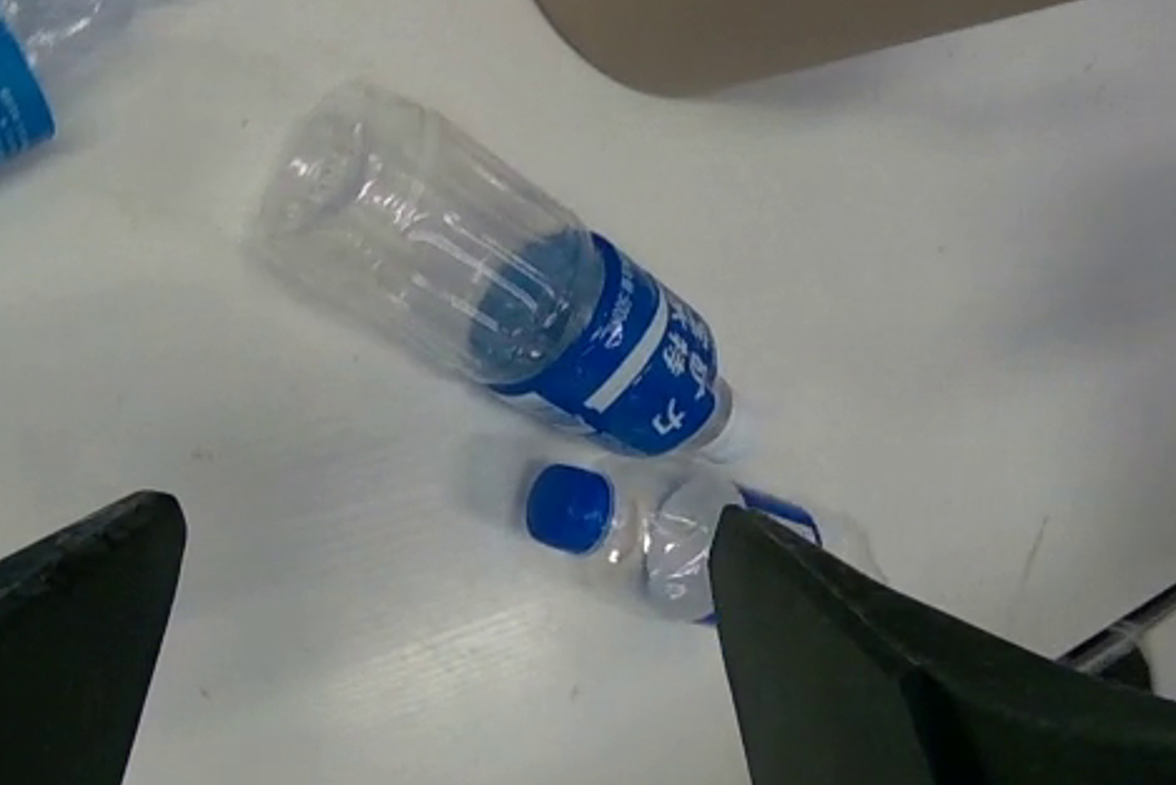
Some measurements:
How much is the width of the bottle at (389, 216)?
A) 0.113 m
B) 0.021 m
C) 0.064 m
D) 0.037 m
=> C
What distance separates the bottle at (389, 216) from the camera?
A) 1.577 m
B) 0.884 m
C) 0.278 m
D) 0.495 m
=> C
